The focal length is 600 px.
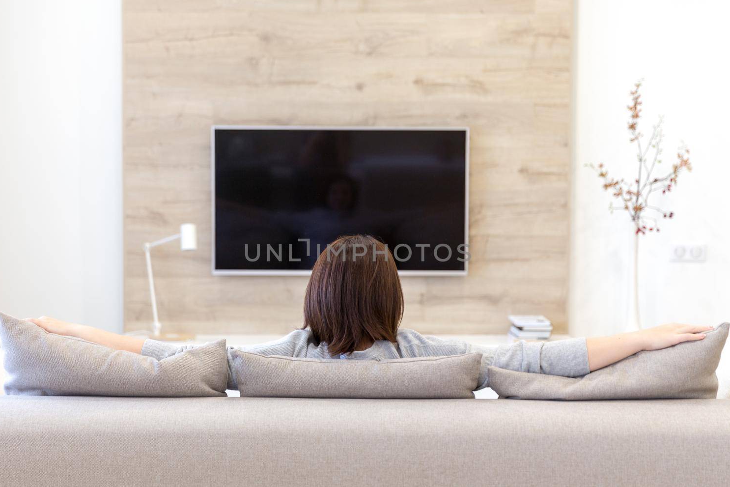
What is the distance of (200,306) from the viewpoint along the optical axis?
362 centimetres

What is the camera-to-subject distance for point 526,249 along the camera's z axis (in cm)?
360

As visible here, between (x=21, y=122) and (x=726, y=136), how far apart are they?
4.12 m

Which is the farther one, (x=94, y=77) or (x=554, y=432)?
(x=94, y=77)

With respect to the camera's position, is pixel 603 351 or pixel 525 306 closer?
pixel 603 351

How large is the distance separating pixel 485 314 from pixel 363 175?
111 cm

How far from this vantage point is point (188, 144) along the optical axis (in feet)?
11.8

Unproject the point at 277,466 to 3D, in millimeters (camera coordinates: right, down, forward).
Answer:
(-158, 403, 1085)

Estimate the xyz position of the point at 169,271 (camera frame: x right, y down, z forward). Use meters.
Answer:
(-1.18, 0.17, 3.62)

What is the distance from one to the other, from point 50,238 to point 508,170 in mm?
2782

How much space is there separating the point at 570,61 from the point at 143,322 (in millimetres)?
2983

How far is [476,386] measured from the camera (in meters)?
1.28

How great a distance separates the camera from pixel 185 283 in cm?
362

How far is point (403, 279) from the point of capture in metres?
3.64

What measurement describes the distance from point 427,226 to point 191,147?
1.48 m

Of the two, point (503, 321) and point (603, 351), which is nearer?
point (603, 351)

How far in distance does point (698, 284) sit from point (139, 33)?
3.59 meters

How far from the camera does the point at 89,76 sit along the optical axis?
361cm

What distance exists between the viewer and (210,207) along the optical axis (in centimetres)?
362

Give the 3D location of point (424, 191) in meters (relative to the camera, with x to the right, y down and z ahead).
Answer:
(0.35, -0.31, 3.59)

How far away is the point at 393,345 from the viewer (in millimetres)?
1403
